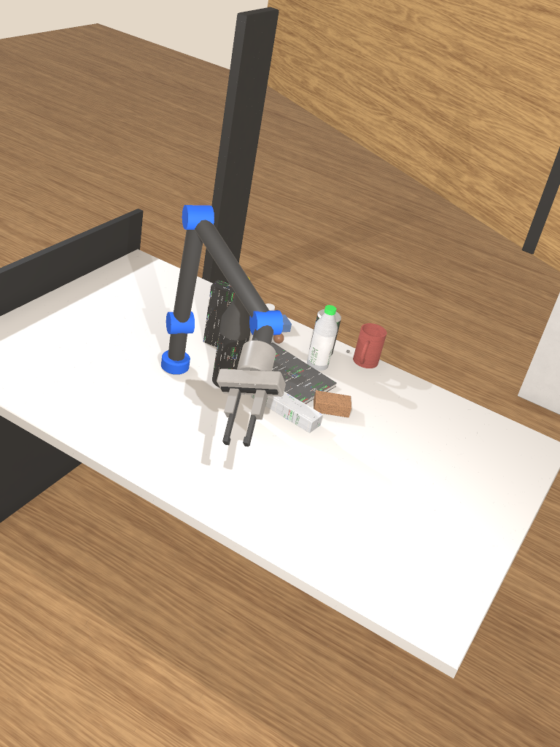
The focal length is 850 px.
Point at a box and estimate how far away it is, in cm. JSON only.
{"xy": [294, 411], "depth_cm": 205.9}
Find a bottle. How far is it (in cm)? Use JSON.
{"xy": [323, 340], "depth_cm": 223.2}
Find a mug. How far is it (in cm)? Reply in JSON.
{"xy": [370, 346], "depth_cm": 229.4}
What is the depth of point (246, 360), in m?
1.790
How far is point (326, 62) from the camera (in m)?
6.278
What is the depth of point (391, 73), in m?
5.733
